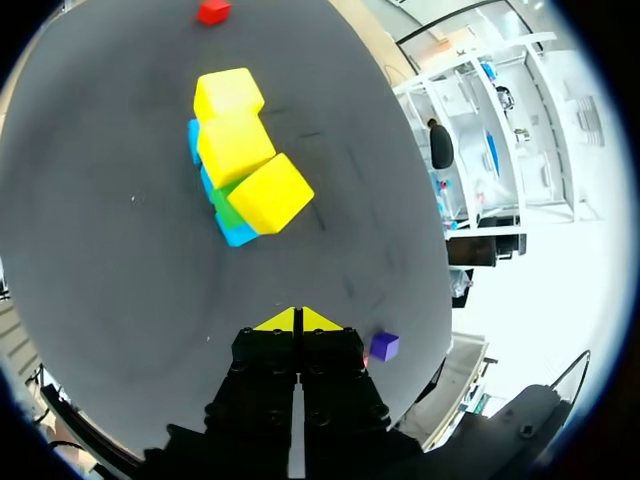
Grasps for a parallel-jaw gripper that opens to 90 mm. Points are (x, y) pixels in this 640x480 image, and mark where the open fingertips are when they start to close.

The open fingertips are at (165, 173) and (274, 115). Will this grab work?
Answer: Yes

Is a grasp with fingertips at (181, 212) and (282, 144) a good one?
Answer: Yes

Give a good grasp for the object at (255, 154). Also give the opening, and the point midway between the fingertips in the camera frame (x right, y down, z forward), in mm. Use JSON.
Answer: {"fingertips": [[173, 183], [275, 144]], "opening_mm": 71, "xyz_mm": [-47, -44, 118]}

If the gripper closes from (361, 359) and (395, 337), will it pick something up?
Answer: Yes

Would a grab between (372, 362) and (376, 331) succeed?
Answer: Yes

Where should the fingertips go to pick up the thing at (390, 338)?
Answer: [[379, 363], [381, 323]]

